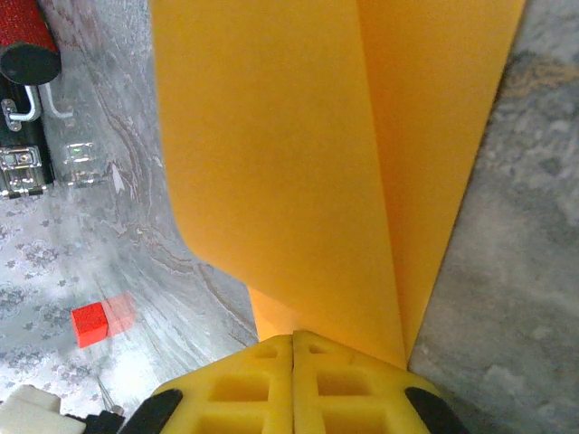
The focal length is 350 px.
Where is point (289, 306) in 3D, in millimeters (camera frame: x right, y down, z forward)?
(0, 23, 92)

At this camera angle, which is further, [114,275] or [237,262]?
[114,275]

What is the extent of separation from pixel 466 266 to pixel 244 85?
64 mm

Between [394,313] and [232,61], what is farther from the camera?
[232,61]

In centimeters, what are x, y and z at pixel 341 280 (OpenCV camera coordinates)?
(1.1, 1.3, 7.5)

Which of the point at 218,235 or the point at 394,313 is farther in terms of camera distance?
the point at 218,235

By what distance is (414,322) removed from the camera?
0.214 feet

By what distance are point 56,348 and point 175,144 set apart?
0.706 meters

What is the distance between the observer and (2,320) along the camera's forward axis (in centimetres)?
60.4

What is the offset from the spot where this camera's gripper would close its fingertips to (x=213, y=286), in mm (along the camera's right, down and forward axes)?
(-31, -9, 43)

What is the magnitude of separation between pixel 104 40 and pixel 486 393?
20.2 cm

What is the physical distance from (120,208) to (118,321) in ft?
0.534

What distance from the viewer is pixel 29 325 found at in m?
0.625

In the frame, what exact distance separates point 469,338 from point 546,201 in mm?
26

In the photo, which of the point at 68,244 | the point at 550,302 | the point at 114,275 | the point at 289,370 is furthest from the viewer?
the point at 68,244

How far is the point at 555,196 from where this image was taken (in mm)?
44

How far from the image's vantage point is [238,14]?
3.27 inches

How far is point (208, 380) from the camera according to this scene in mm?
68

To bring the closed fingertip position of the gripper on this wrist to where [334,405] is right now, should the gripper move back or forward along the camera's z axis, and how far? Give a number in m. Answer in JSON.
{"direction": "back", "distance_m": 0.034}

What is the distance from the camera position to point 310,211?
0.077 m

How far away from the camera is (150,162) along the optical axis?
0.159 meters

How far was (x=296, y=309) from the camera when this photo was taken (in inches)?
3.55

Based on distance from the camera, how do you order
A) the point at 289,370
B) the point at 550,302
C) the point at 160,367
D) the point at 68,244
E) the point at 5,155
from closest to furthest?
the point at 550,302
the point at 289,370
the point at 160,367
the point at 5,155
the point at 68,244

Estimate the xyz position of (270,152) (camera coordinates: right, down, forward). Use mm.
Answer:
(-5, -15, 84)

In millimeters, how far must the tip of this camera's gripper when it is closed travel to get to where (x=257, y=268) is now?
24

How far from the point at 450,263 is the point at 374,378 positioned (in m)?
0.028

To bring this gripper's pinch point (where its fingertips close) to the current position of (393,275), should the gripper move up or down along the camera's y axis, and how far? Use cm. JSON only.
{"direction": "up", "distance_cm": 2.5}
